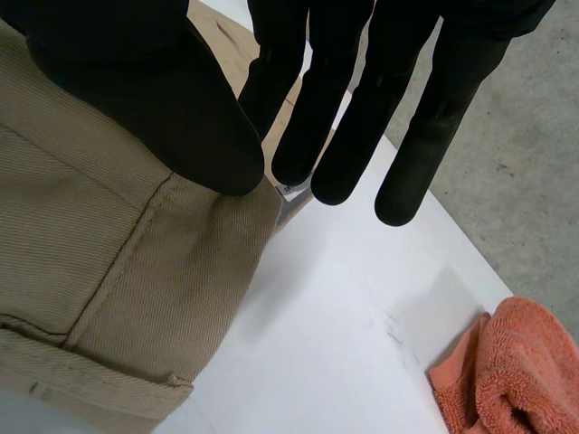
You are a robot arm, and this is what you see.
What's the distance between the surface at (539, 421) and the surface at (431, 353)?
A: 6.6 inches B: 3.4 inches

B

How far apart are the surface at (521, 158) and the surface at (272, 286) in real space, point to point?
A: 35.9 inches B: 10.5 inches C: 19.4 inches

C

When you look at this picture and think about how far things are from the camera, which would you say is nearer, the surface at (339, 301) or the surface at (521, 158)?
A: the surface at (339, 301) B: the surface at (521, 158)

A

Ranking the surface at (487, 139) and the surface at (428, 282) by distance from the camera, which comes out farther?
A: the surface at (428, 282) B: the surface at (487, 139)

B

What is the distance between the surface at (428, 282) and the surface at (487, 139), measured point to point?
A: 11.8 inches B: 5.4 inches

A

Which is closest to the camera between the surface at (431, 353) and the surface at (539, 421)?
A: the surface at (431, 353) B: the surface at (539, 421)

B

